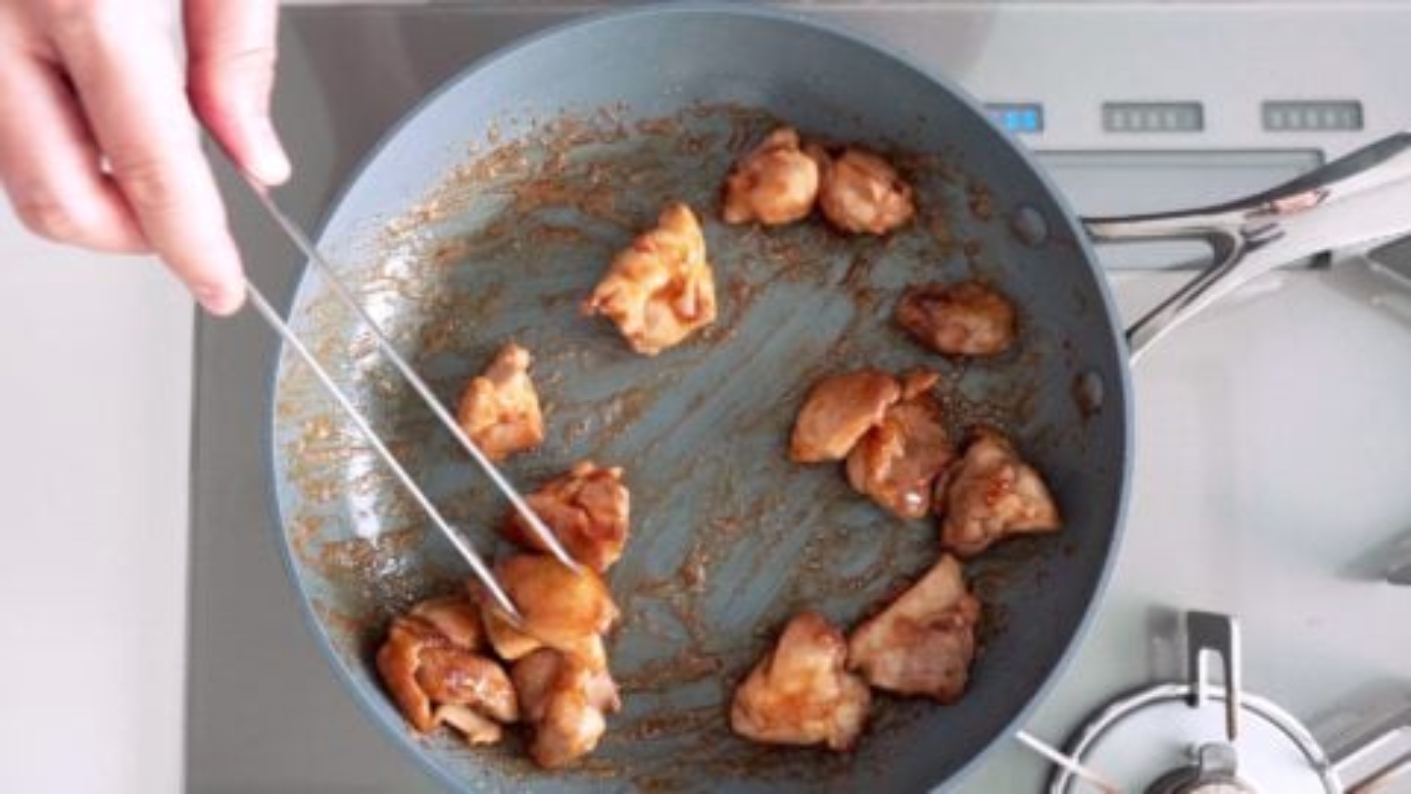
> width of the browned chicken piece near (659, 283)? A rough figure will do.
37 mm
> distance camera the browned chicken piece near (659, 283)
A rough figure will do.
760 mm
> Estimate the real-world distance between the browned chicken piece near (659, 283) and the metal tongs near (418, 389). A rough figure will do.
96 mm
